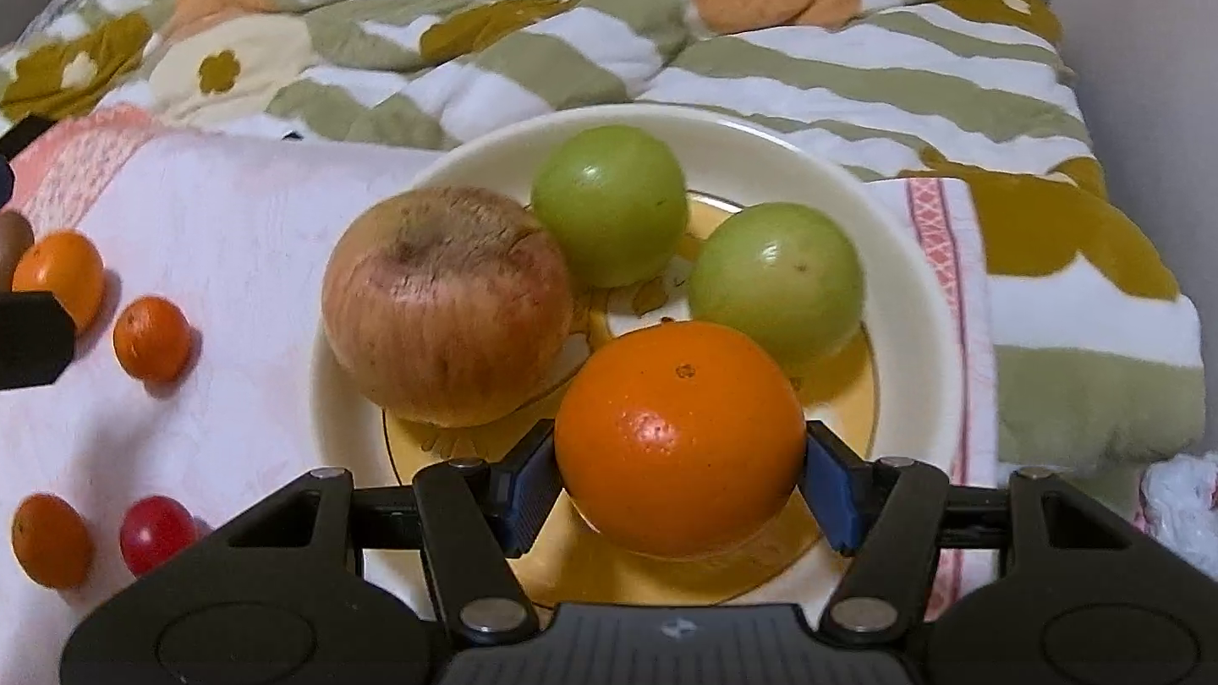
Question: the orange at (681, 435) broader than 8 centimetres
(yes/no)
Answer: No

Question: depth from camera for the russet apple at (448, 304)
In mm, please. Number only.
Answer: 142

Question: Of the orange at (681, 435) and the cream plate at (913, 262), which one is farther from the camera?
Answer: cream plate

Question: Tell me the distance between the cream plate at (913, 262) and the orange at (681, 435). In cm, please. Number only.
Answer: 11.6

